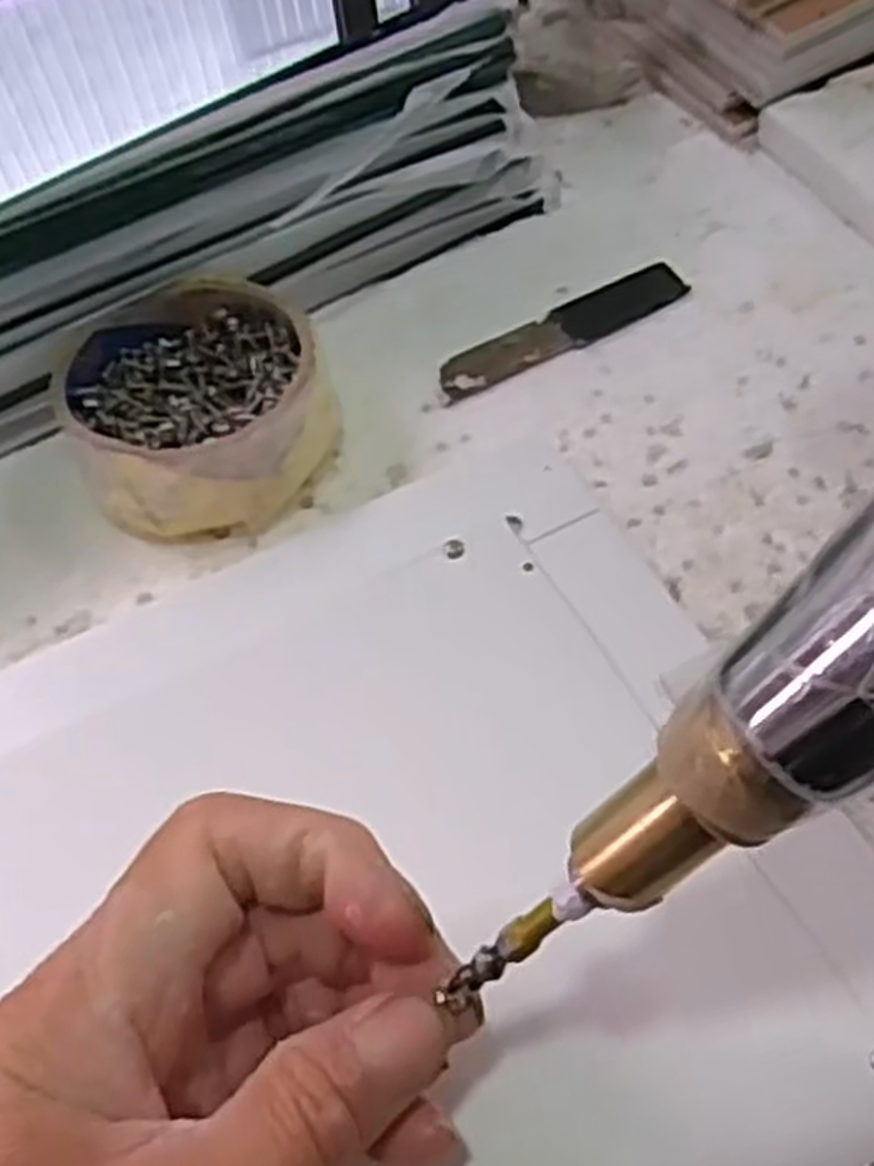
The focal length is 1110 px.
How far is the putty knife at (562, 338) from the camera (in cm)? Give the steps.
Edge pixels: (440, 385), (680, 278)
True size across the line of sight ≈ 9.5 cm
Apparent size = √((680 - 440)² + (385 - 278)²) = 263 px
Depth = focal length · true size / apparent size = 1110 · 9.5 / 263 = 40.1 cm
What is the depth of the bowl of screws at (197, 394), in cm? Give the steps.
Edge pixels: (85, 475), (324, 367)
True size across the line of sight ≈ 8.6 cm
Apparent size = √((324 - 85)² + (475 - 367)²) = 262 px
Depth = focal length · true size / apparent size = 1110 · 8.6 / 262 = 36.4 cm
